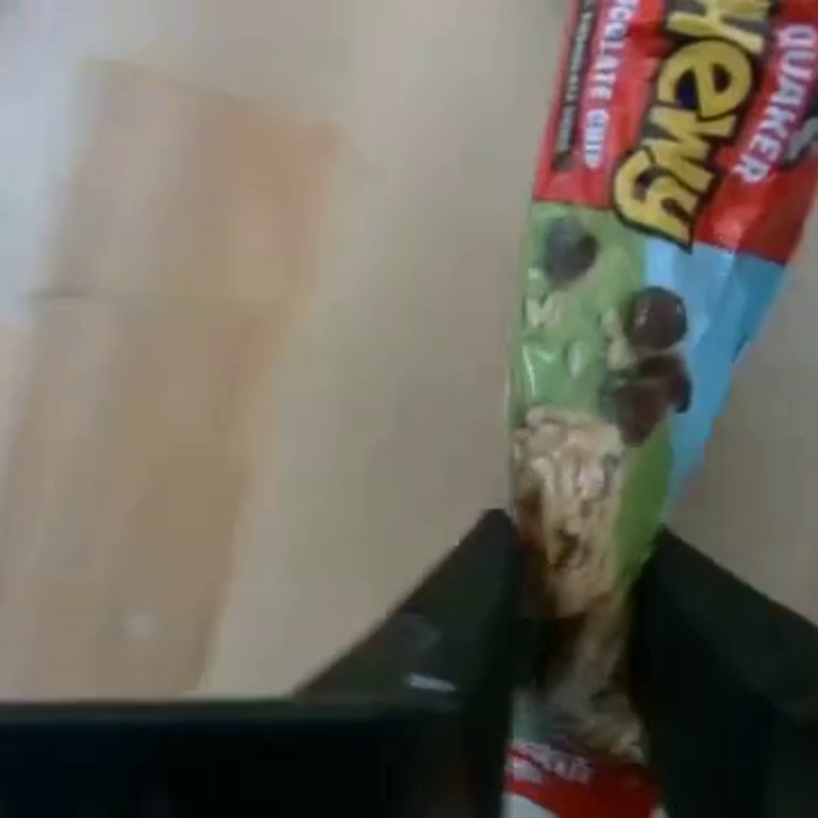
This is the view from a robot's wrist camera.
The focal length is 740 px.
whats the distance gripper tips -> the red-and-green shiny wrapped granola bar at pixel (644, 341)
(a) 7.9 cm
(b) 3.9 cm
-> (b)
